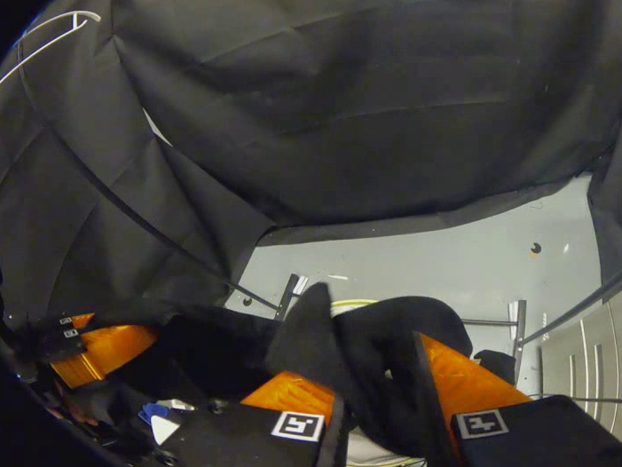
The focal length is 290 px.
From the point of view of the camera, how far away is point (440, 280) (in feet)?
3.152

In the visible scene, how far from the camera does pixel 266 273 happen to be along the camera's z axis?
1387 mm

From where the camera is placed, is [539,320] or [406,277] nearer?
[539,320]

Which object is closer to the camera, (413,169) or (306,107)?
(306,107)

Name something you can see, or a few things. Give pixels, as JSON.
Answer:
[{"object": "white hanger", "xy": [59, 38]}]

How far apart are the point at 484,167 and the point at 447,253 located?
1.337 feet

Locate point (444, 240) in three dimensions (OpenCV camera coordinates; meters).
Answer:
(0.533, 0.035, 1.052)

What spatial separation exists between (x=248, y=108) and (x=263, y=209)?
1.909ft

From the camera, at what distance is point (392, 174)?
964 mm

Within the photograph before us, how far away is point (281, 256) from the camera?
1403 mm

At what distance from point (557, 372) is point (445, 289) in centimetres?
54.9

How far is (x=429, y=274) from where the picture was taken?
3.272 feet

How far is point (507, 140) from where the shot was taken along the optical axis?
2.354ft

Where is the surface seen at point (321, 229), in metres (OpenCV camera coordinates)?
(0.051, -0.022, 1.375)

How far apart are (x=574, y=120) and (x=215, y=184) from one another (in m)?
1.424

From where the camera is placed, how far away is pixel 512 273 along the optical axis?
82.1cm

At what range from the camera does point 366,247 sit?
3.957 feet

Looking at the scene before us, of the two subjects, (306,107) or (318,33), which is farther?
(306,107)
